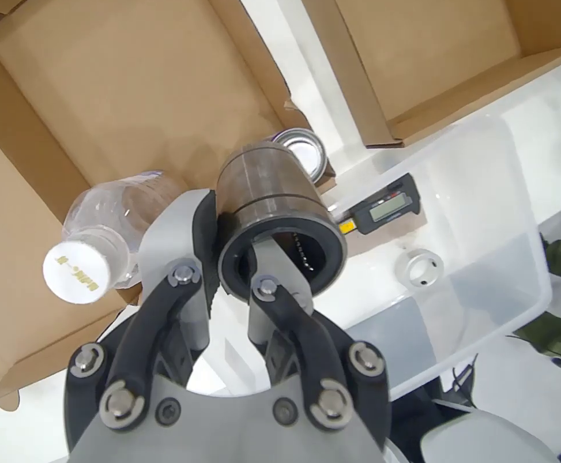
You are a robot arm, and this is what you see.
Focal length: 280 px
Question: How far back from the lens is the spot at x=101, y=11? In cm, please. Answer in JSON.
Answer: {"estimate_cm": 21.3}

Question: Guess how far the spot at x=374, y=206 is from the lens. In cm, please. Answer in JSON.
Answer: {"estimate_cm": 30.4}

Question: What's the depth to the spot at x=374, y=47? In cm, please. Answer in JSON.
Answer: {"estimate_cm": 27.5}

